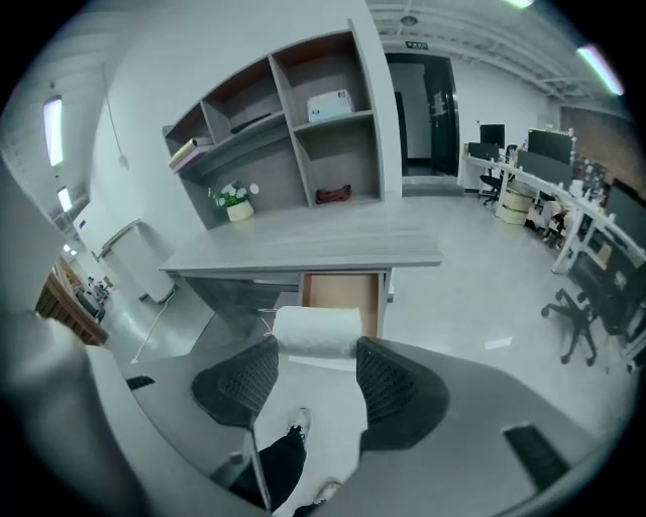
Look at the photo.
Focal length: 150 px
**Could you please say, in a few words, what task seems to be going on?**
Possibly handling items around a desk drawer

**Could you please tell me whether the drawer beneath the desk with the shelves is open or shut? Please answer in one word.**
Open

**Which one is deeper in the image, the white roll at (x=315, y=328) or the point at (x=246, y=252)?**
The point at (x=246, y=252).

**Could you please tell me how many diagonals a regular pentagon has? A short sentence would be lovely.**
A regular pentagon has five diagonals.

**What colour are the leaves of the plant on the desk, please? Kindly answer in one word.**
Green

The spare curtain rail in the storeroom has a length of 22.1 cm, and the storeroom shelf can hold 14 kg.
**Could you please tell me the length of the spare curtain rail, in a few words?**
22.1 cm

